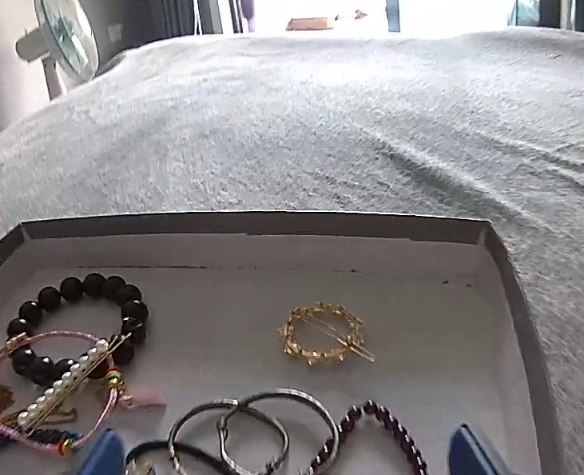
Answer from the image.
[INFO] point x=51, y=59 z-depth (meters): 1.57
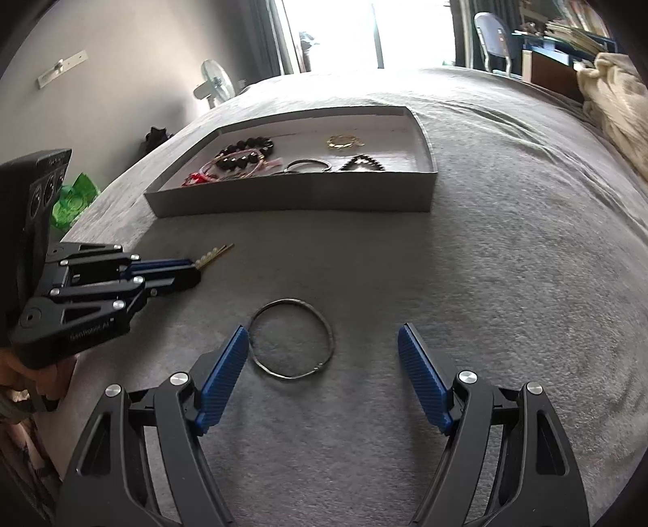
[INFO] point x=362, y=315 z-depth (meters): 0.13
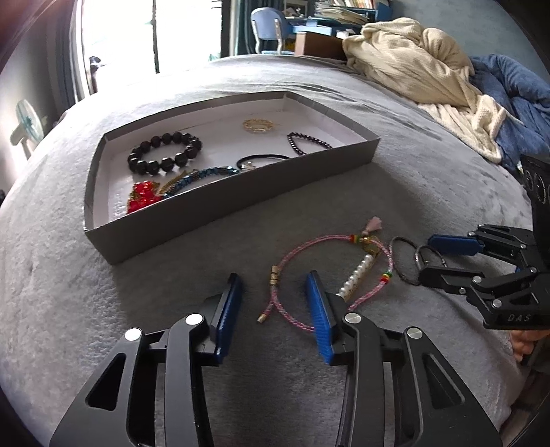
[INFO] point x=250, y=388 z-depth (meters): 0.08
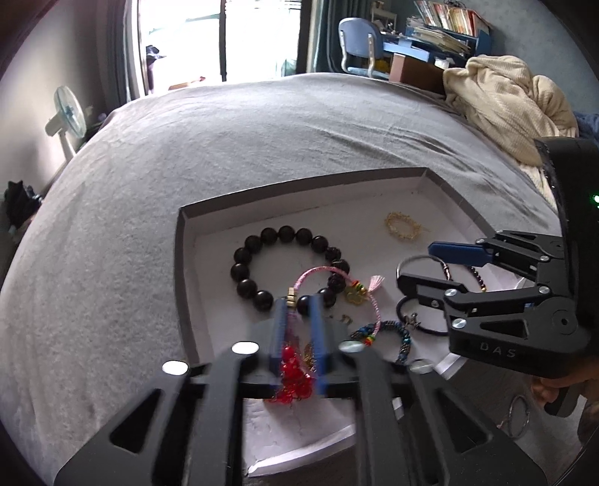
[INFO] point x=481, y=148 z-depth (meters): 0.54
